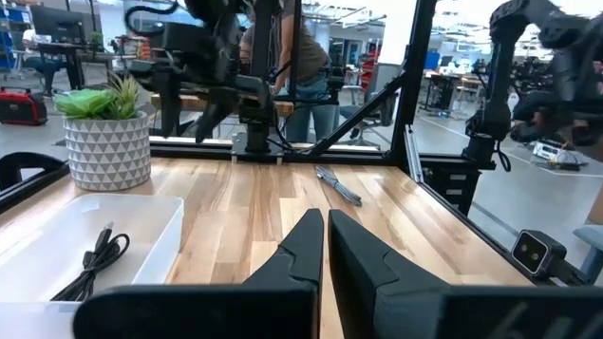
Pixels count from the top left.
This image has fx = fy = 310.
**farther from camera: pixel (17, 22) than pixel (204, 209)?
[A] Yes
[B] No**
[A] Yes

**Estimate, in the real 3D scene, the distance from pixel (197, 180) to pixel (17, 22).
[A] 290.3 centimetres
[B] 540.1 centimetres
[C] 1005.2 centimetres**
[B] 540.1 centimetres

**What's the camera's distance to pixel (72, 32)?
[A] 717.1 centimetres
[B] 258.3 centimetres
[C] 430.4 centimetres**
[C] 430.4 centimetres

